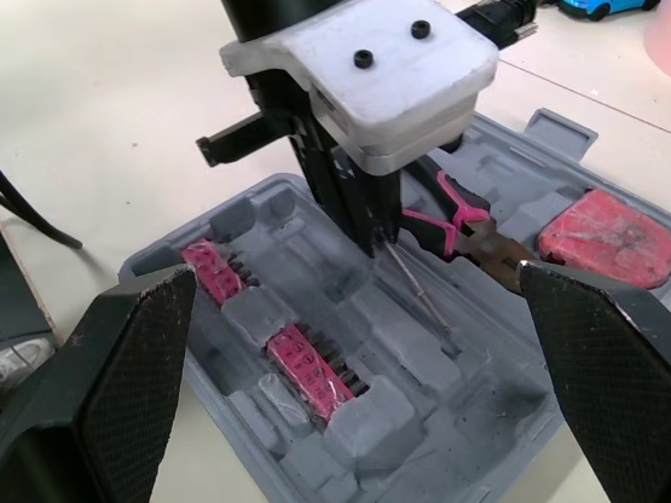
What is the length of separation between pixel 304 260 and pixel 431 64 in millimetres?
148

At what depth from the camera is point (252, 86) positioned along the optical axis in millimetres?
186

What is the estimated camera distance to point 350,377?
0.21 metres

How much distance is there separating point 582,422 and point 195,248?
21.6 cm

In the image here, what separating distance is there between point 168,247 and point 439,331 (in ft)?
0.49

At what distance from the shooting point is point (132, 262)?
0.25 meters

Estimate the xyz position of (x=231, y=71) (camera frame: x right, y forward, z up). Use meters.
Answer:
(-0.040, 0.179, 0.069)

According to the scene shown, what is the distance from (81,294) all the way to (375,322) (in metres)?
0.17

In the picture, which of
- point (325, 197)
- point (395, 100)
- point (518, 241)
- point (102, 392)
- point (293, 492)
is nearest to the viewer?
point (102, 392)

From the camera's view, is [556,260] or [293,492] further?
[556,260]

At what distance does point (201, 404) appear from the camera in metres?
0.22

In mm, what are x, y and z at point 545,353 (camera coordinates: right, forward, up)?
(42, 97, -20)

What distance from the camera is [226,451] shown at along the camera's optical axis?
0.670ft

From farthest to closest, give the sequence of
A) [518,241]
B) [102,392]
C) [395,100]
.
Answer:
[518,241] → [395,100] → [102,392]

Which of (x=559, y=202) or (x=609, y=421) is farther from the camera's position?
(x=559, y=202)

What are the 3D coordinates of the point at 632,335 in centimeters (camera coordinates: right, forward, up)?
(4.2, 6.9, -1.2)

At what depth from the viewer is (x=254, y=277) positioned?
0.820ft

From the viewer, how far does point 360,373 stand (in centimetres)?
21.4

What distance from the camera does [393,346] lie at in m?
0.22

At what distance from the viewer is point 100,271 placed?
0.890 feet

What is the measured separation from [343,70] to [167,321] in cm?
8.5

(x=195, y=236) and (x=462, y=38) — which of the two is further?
(x=195, y=236)

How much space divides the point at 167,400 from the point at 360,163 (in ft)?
0.29
